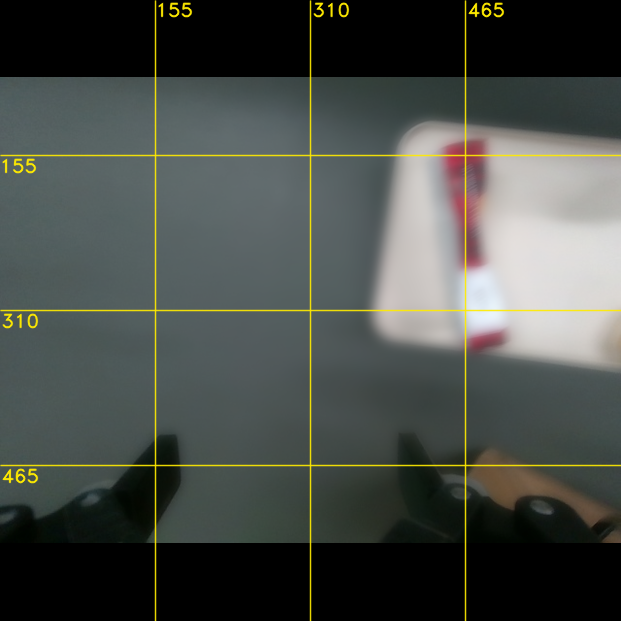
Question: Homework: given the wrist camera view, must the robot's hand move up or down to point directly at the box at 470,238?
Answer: up

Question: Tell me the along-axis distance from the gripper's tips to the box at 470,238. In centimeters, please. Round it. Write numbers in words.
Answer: twenty-three centimetres

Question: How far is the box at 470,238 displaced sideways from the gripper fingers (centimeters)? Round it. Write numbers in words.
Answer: seventeen centimetres right

